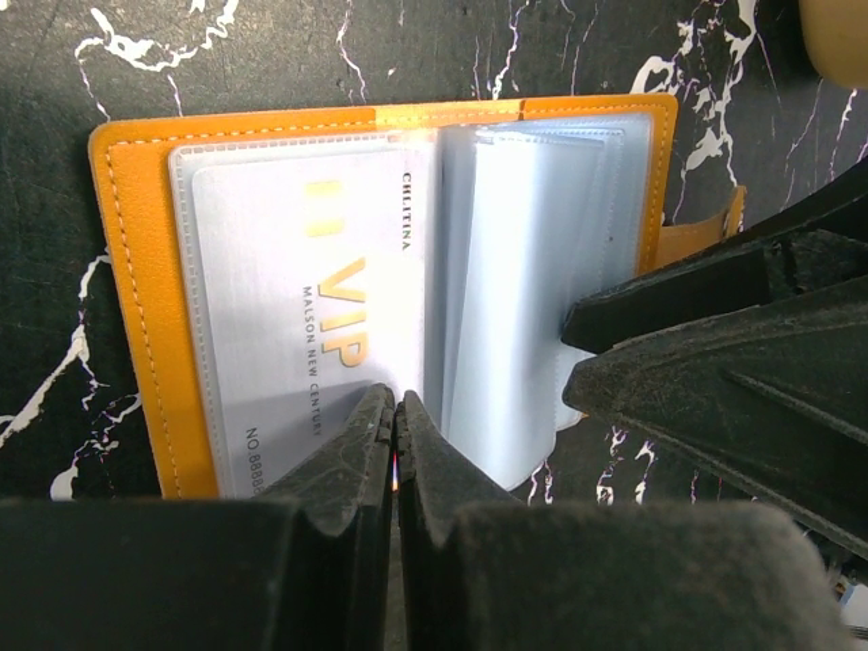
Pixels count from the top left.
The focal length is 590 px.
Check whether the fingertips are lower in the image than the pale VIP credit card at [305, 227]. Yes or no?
Yes.
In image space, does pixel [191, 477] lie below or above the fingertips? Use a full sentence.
In the photo, pixel [191, 477] is below the fingertips.
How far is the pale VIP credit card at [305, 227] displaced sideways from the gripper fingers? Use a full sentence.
The lateral offset of the pale VIP credit card at [305, 227] from the gripper fingertips is 1.8 cm to the left.
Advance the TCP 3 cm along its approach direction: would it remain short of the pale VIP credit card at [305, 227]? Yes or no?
no
